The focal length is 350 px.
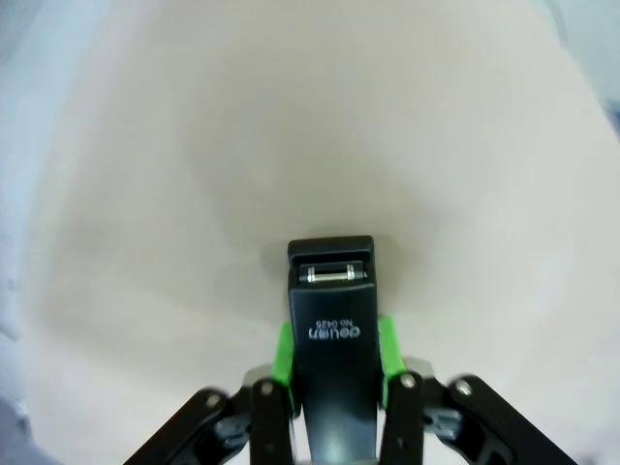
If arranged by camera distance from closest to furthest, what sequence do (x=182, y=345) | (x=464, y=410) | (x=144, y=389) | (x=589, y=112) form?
(x=464, y=410) → (x=589, y=112) → (x=182, y=345) → (x=144, y=389)

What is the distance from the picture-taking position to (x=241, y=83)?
11.2 cm

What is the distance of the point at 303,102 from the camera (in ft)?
0.38

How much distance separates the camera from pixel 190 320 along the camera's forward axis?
166mm

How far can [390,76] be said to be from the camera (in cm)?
11.1

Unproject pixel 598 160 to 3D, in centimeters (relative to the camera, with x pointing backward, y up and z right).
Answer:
(-12.4, 4.3, 13.4)

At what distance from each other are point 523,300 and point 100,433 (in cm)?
33.5

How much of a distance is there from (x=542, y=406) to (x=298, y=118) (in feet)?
0.92

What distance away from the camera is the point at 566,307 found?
6.68 inches

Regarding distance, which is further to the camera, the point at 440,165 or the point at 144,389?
the point at 144,389

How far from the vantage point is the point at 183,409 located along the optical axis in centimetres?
9.3

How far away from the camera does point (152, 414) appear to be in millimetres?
212

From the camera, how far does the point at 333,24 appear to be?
0.10 meters

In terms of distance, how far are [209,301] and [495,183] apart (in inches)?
5.47

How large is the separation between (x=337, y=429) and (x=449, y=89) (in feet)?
0.45

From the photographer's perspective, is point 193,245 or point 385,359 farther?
point 193,245

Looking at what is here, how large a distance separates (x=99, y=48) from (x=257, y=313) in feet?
0.45

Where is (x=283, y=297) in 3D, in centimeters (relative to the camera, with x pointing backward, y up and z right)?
(-15.9, -2.2, -1.5)

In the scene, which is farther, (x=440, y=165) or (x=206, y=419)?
(x=440, y=165)

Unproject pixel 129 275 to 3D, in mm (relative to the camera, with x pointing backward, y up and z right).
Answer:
(-152, -12, -90)

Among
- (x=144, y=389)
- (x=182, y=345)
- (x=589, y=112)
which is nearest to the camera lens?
(x=589, y=112)

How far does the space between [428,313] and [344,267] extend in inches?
2.75

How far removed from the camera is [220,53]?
4.18 inches
